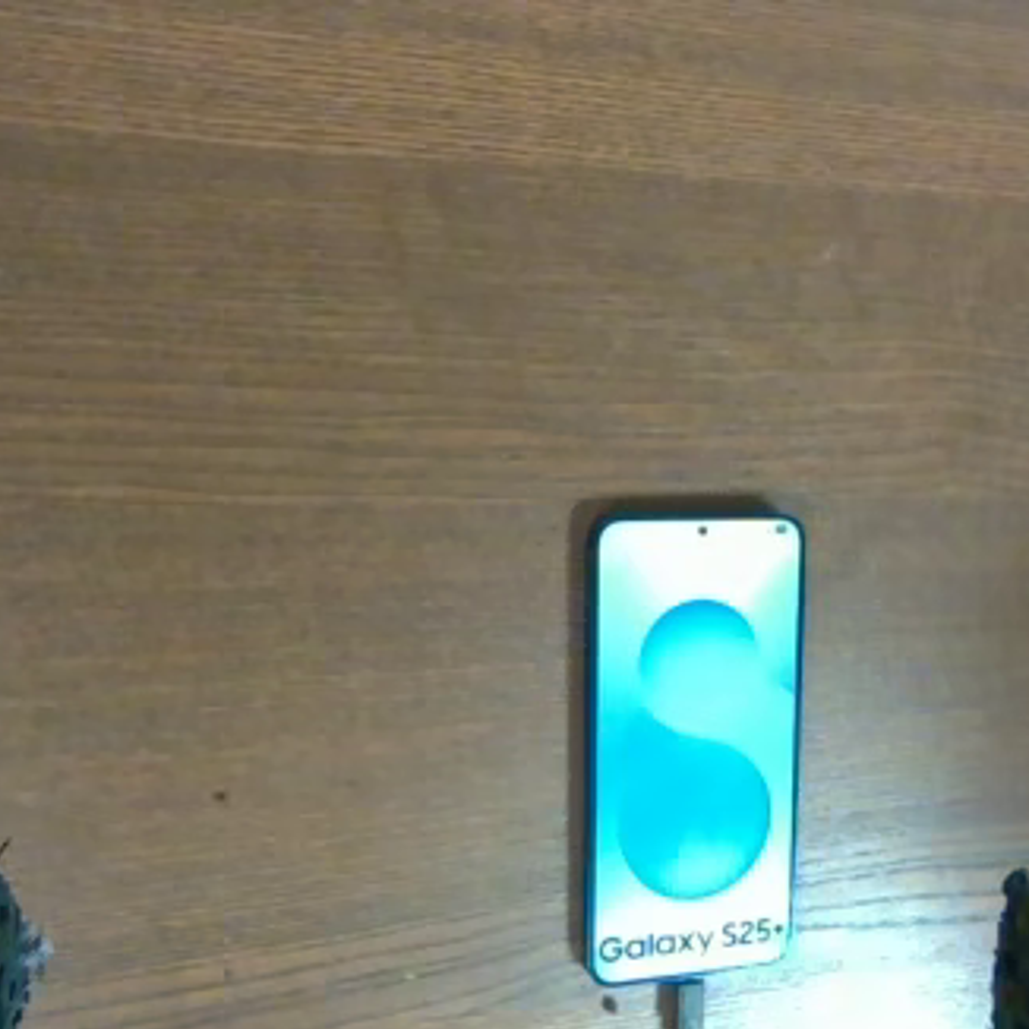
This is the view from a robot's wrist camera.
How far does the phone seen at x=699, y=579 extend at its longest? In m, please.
0.157 meters
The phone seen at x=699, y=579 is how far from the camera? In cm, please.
33.7 centimeters
